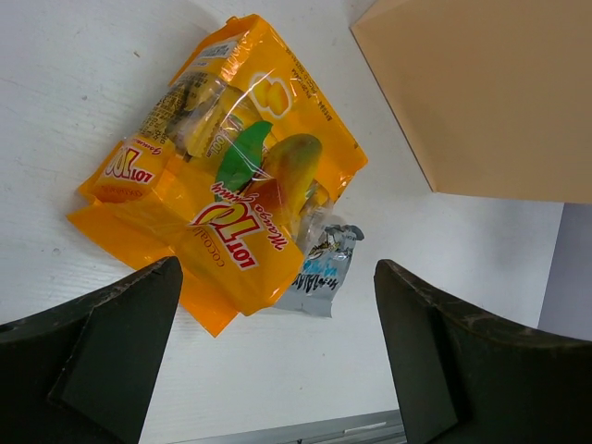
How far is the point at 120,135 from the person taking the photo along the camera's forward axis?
0.749 ft

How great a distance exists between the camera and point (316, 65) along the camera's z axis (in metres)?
0.31

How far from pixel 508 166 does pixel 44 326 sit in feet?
1.19

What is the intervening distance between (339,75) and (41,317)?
0.30 meters

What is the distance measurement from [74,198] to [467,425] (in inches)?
8.93

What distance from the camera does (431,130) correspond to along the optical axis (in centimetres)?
35.6

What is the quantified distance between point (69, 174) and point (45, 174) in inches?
0.48

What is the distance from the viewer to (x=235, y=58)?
0.20m

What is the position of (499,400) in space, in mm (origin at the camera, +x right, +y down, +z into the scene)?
(36, 30, 62)

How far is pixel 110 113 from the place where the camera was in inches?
8.78

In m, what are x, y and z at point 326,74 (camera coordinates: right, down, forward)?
(0.032, -0.132, 0.316)

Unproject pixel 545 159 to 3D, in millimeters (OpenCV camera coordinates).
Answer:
(213, -55, 298)

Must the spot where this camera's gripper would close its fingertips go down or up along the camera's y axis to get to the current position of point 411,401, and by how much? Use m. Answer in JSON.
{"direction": "down", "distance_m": 0.035}

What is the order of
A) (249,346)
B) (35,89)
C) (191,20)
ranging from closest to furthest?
(35,89) → (191,20) → (249,346)

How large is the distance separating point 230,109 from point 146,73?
0.08 metres

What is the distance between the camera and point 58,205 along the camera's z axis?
0.21 m

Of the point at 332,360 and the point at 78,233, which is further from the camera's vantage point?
the point at 332,360

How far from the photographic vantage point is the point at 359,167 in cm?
27.2

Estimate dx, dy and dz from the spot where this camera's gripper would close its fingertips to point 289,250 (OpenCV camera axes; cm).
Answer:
(0.6, -0.1, 7.9)

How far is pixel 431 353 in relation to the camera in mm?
90

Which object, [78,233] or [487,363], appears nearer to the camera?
[487,363]

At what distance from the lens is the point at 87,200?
8.57 inches

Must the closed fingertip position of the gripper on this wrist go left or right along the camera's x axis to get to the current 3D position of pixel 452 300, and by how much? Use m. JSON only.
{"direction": "right", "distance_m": 0.049}

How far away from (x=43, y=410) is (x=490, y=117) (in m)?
0.34

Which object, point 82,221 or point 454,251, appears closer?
point 82,221

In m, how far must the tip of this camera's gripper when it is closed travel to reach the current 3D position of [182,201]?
0.07

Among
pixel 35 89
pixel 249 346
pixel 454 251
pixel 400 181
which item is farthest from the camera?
pixel 454 251
